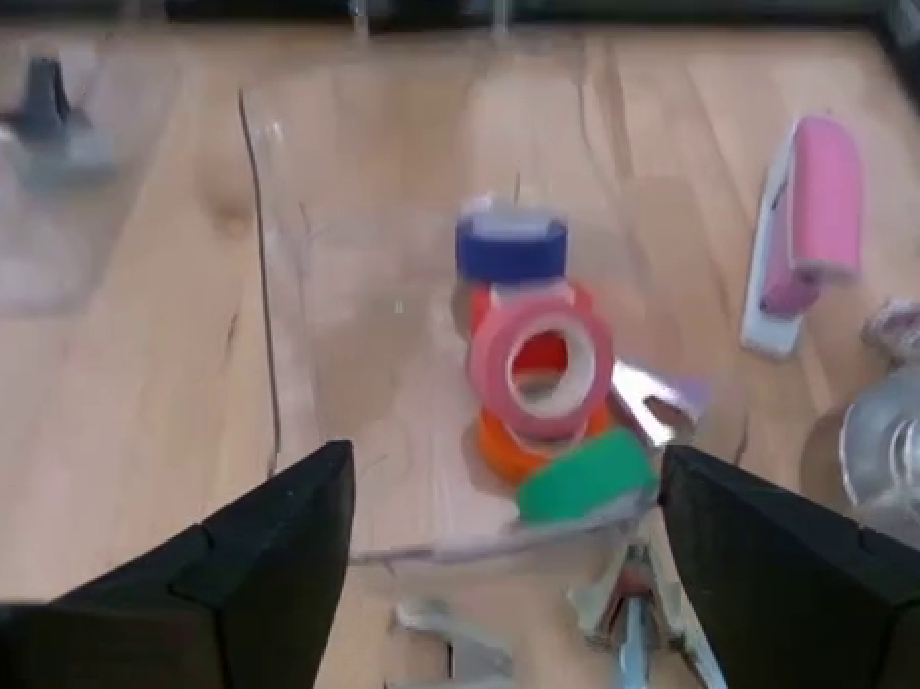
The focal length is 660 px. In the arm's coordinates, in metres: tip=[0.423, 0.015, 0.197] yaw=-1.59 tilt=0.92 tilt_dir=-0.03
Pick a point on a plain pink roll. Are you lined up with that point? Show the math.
Plain pink roll: pixel (546, 417)
Where the gripper would land if lowered vertically: (468, 658)
Offset right in the picture ≈ 0.034 m
Offset up in the picture ≈ 0.092 m
Picture right, in the arm's axes = (cos(yaw), sin(yaw)) = (cos(-1.59), sin(-1.59)) = (-0.019, -1.000)
Picture up, in the arm's axes = (-sin(yaw), cos(yaw)) = (1.000, -0.019)
Move = offset right × picture right + offset up × picture up = 0.034 × (-0.019, -1.000) + 0.092 × (1.000, -0.019) = (0.091, -0.036) m
Goal = tip + move = (0.423, 0.015) + (0.091, -0.036) = (0.514, -0.021) m
Length of the move = √(0.091² + (-0.036)²) = 0.098 m
Lined up (within 0.02 m)? 0.098 ≥ 0.02, so no
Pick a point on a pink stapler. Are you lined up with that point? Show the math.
Pink stapler: pixel (811, 203)
Where the gripper would land if lowered vertically: (468, 658)
Offset right in the picture ≈ 0.179 m
Offset up in the picture ≈ 0.209 m
Picture right, in the arm's axes = (cos(yaw), sin(yaw)) = (cos(-1.59), sin(-1.59)) = (-0.019, -1.000)
Picture up, in the arm's axes = (-sin(yaw), cos(yaw)) = (1.000, -0.019)
Move = offset right × picture right + offset up × picture up = 0.179 × (-0.019, -1.000) + 0.209 × (1.000, -0.019) = (0.206, -0.183) m
Goal = tip + move = (0.423, 0.015) + (0.206, -0.183) = (0.629, -0.168) m
Length of the move = √(0.206² + (-0.183)²) = 0.276 m
Lined up (within 0.02 m)? 0.276 ≥ 0.02, so no
